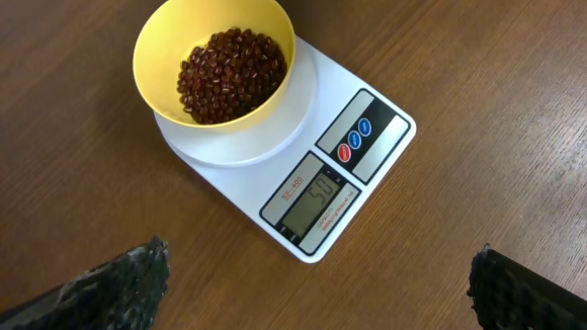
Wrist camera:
| horizontal and vertical end effector correction for the bowl at (x=217, y=6) | 8.7 centimeters to the left, then 5.9 centimeters up. |
| the white scale at (x=298, y=168) from gripper fingertips | 18.1 centimeters. |
| estimated depth of the display at (x=318, y=194) | 27.3 centimeters. |
| sideways alignment to the display at (x=318, y=194) | 0.5 centimeters to the left. |
